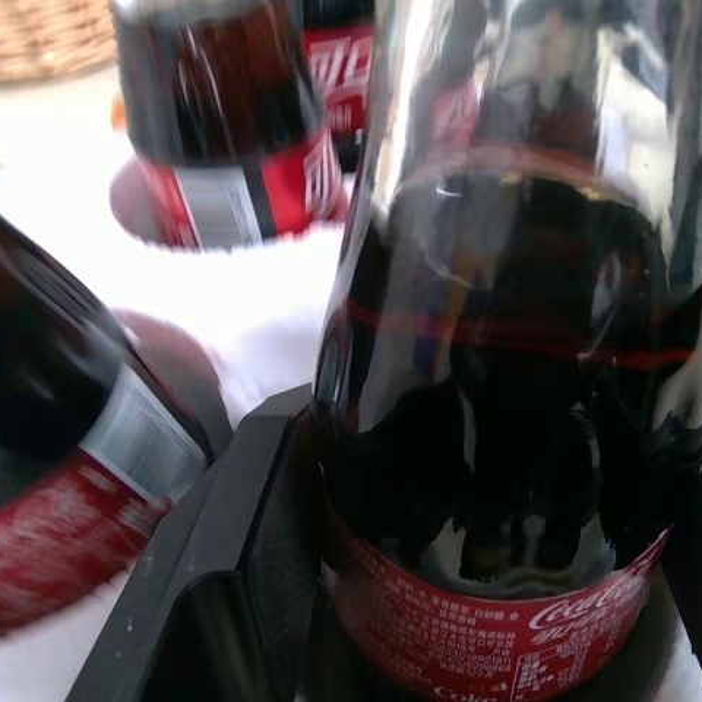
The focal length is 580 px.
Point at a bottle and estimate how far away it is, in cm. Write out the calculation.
Position in the image: (225, 108)
Edge pixels: (129, 136), (318, 90)
Size in the image = sqrt((318 - 129)**2 + (136 - 90)**2) = 195 px
Physical size ~ 4.3 cm
Depth = focal length * physical size / size in the image = 580 * 4.3 / 195 = 12.8 cm
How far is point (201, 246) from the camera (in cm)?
13.2
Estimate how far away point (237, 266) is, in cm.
13.0
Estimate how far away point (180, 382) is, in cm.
10.3
